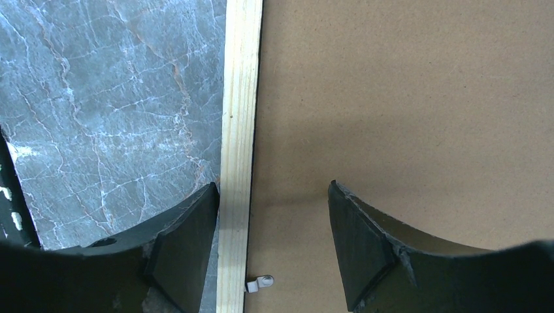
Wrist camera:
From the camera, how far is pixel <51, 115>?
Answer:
about 14.2 centimeters
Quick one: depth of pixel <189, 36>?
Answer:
about 13.6 centimeters
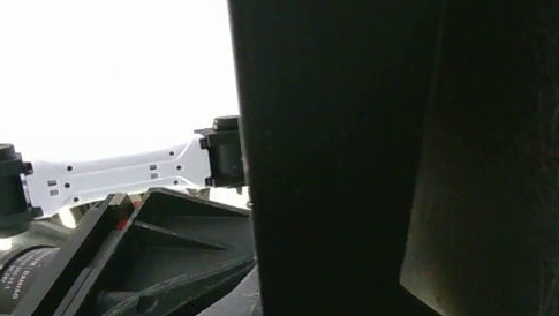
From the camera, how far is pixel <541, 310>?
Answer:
about 7.9 centimeters
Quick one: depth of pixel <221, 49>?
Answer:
about 92.2 centimeters
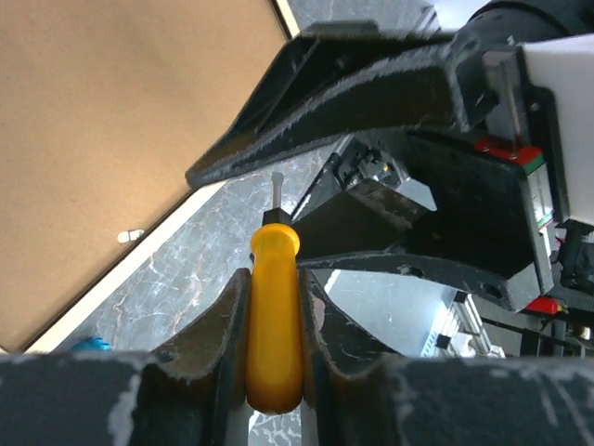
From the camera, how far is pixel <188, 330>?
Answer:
about 8.8 centimeters
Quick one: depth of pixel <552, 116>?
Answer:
about 11.4 centimeters
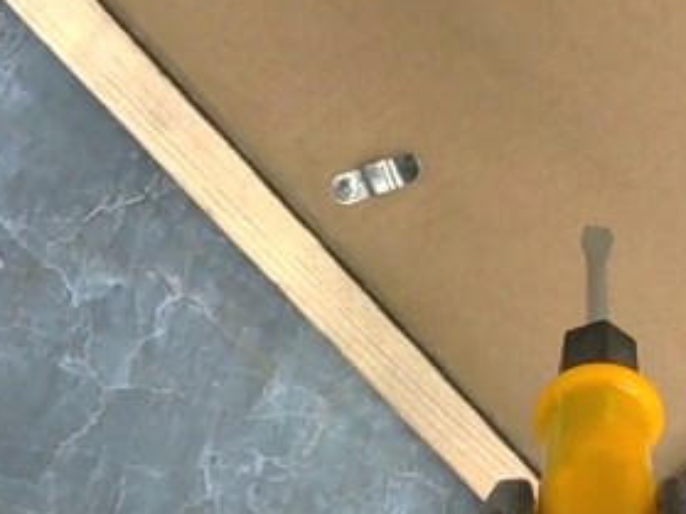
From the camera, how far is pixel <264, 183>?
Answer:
about 27.0 centimeters
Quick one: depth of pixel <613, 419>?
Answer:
about 14.4 centimeters
